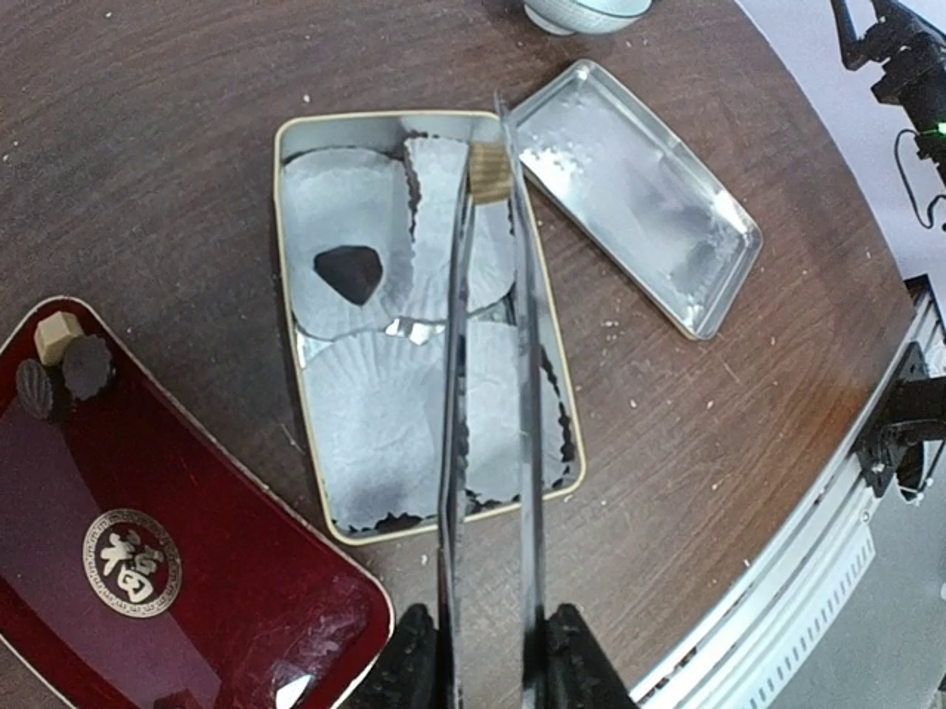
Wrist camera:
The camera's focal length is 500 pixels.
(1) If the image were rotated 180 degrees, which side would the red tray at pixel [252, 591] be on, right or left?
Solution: Right.
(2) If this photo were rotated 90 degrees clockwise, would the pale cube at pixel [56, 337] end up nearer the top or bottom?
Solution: Top.
